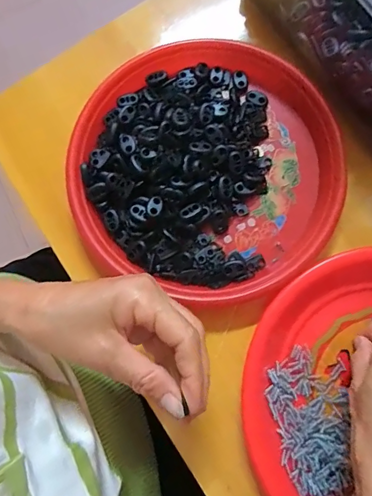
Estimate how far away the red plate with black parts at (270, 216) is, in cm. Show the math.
Edge pixels: (66, 175), (346, 175)
Real size ≈ 25.1 cm
Apparent size = 346 - 66 = 280 px
Focal length ≈ 400 px
Depth = focal length * real size / apparent size = 400 * 25.1 / 280 = 35.9 cm
